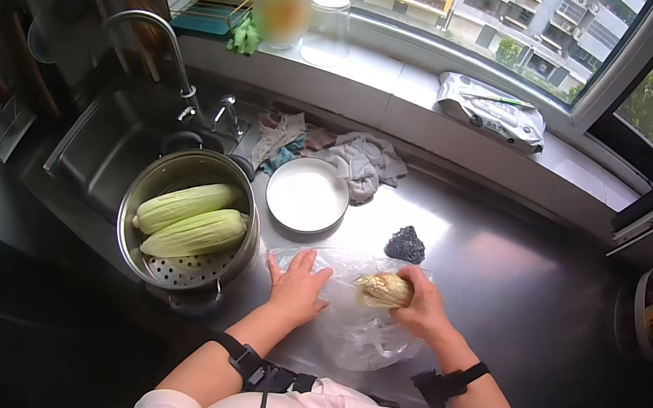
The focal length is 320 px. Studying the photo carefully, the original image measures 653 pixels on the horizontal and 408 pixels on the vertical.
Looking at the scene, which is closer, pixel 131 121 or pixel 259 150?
pixel 259 150

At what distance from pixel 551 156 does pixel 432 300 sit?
0.462 meters

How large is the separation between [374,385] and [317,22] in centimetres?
81.4

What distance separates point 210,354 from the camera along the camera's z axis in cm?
32.7

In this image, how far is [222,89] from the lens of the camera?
779 mm

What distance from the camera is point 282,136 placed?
0.715 m

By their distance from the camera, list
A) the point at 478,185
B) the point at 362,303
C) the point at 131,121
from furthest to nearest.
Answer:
the point at 131,121, the point at 478,185, the point at 362,303

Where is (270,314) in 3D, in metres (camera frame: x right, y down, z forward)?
(-0.081, 0.156, 0.424)

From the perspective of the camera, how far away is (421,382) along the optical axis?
1.348 feet

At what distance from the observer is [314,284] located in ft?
1.676

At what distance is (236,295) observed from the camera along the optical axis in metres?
0.516

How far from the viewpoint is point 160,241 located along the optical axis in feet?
1.525

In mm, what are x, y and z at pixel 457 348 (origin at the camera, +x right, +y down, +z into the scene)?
(184, 208, 390)

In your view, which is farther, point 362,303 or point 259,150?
point 259,150

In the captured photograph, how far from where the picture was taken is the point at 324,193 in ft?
2.236

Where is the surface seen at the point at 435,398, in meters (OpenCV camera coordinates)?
(0.160, 0.296, 0.391)

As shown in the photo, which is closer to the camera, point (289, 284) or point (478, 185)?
point (289, 284)

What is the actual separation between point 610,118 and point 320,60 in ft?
2.501

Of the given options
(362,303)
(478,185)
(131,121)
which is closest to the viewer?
(362,303)

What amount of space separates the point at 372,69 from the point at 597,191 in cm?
63.1

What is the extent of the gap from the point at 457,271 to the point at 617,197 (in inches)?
19.49

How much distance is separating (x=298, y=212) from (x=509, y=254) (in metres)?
0.553

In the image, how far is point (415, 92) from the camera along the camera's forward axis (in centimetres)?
63.3
